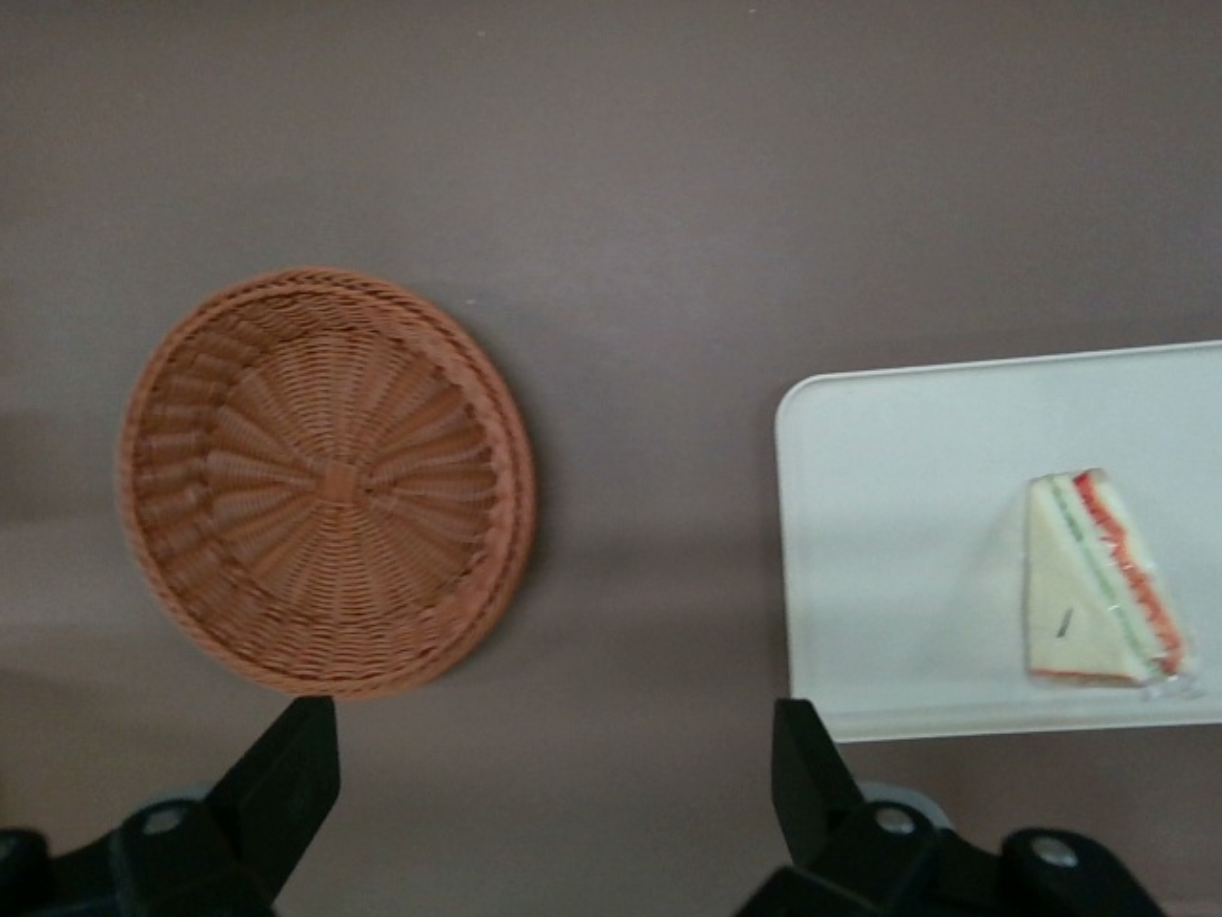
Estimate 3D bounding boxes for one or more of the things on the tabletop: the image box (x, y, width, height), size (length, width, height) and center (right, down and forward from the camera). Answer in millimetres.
brown wicker basket: [120, 269, 415, 428], [281, 280, 60], [-192, 19, 520] mm

